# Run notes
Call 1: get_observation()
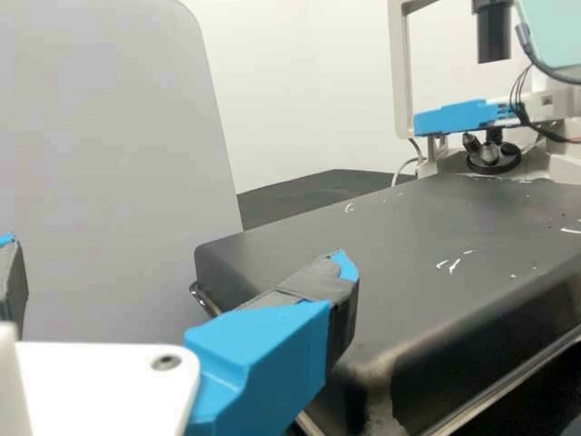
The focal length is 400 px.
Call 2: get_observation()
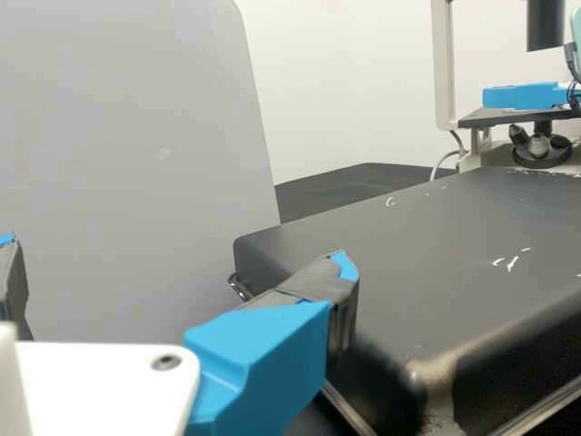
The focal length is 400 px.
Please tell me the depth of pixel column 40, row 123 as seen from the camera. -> 34 centimetres.
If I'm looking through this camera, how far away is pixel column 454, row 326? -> 21 centimetres.
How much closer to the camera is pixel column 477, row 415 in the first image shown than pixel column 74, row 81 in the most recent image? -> 13 centimetres.
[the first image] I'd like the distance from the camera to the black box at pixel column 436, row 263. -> 29 centimetres.
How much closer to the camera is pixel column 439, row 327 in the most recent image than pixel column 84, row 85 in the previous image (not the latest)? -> 16 centimetres.
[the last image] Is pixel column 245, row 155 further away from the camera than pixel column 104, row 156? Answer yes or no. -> Yes.
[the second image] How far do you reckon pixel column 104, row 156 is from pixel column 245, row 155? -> 14 centimetres.
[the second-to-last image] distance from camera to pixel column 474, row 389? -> 22 centimetres.
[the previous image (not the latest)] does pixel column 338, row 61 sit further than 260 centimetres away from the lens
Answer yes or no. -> No.
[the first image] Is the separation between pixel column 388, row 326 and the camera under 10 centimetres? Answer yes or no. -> No.
